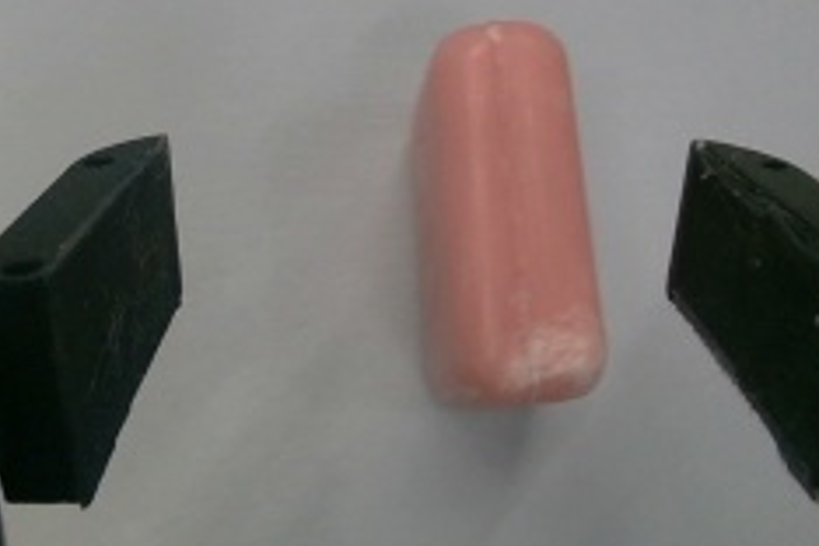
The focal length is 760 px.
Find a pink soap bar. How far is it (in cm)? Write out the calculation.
Pixel: (516, 327)
Opposite edges: (496, 22), (519, 403)
Apparent span = sqrt((519 - 496)**2 + (403 - 22)**2) = 382 px
Physical span ~ 7.5 cm
Depth = focal length * physical span / apparent span = 760 * 7.5 / 382 = 14.9 cm
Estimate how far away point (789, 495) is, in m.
0.181
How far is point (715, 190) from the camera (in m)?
0.098
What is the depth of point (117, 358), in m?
0.088
